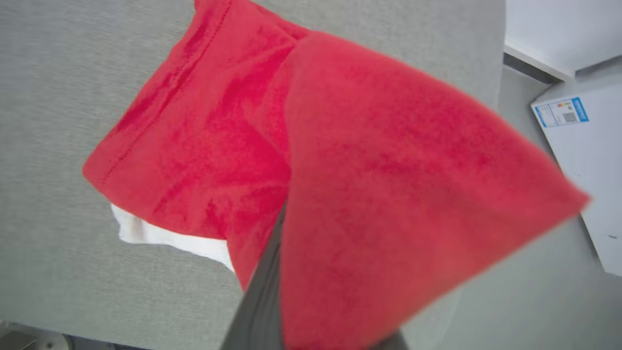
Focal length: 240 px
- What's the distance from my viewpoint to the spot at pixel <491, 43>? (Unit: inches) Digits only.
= 9.5
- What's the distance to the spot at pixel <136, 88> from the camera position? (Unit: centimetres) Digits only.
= 17.1
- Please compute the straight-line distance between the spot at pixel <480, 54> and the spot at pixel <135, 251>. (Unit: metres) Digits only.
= 0.359
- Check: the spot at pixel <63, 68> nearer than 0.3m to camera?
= yes
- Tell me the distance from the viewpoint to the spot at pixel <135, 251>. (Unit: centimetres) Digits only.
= 17.7
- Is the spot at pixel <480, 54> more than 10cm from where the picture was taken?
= yes
